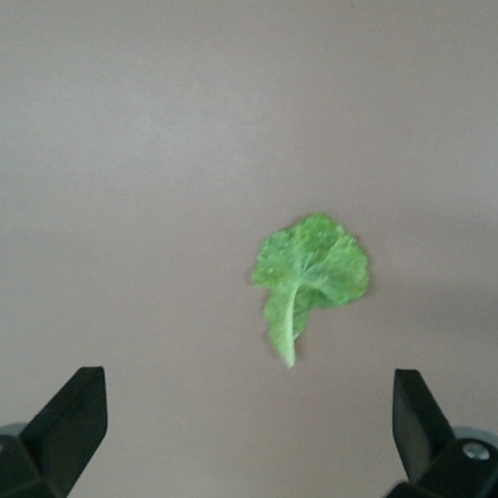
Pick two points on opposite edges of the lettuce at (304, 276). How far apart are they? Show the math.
Real size ≈ 14.0 cm
Opposite edges: (265, 317), (348, 232)
Apparent size = √((348 - 265)² + (317 - 232)²) = 119 px
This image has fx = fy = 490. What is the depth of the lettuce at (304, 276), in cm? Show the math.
Distance from the camera = focal length · real size / apparent size = 490 · 14.0 / 119 = 57.6 cm
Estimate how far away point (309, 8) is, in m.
0.551
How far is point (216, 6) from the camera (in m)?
0.558
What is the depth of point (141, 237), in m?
0.585
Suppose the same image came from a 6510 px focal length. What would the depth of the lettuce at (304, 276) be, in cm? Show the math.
Distance from the camera = focal length · real size / apparent size = 6510 · 14.0 / 119 = 765.9 cm
